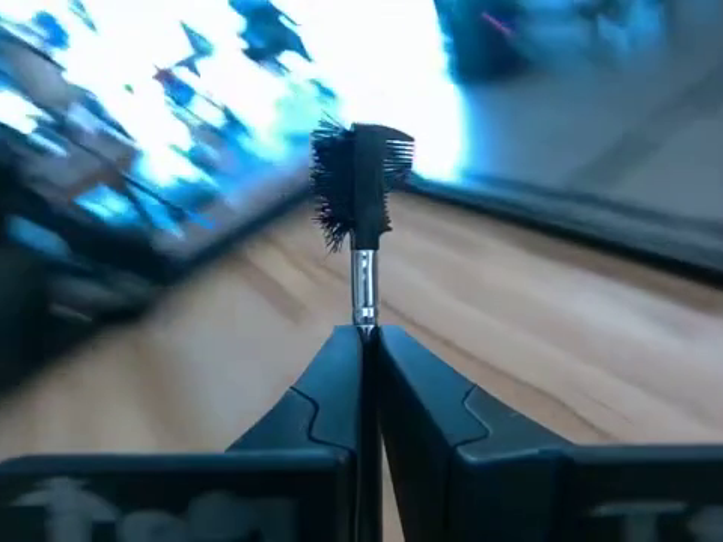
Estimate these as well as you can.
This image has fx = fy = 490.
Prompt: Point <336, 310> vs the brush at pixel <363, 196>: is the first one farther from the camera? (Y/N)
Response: Y

